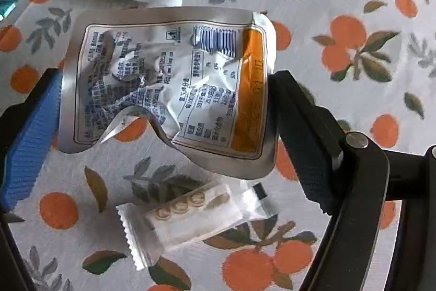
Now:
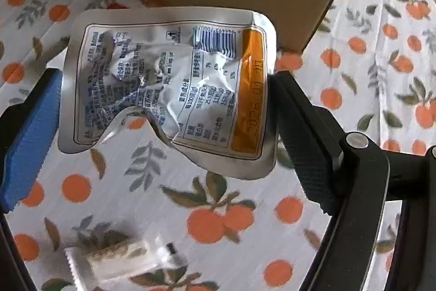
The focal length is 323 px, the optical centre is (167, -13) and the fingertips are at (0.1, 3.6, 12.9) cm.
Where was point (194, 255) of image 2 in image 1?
[284, 198]
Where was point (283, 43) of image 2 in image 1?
out of view
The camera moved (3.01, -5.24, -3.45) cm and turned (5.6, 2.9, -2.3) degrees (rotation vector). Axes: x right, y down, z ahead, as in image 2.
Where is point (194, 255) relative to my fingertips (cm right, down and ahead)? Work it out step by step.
Match in image 1: (284, 198)
Lens distortion: too large to triangulate
Depth by eye: about 15.2 cm
Right of the camera: about 1.7 cm
Down from the camera: about 17.0 cm
From the fingertips = (right, down, depth) - fingertips = (1.7, 17.0, 15.2) - (0.1, 3.6, 12.9) = (1.6, 13.4, 2.3) cm
Between the fingers? no
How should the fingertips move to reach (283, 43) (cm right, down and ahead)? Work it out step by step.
Match in image 1: out of view, so can't triangulate
Depth by eye: about 26.3 cm
Right of the camera: about 10.0 cm
Down from the camera: about 4.8 cm
From the fingertips = (right, down, depth) - fingertips = (10.0, 4.8, 26.3) - (0.1, 3.6, 12.9) = (9.9, 1.2, 13.4) cm
Between the fingers? no
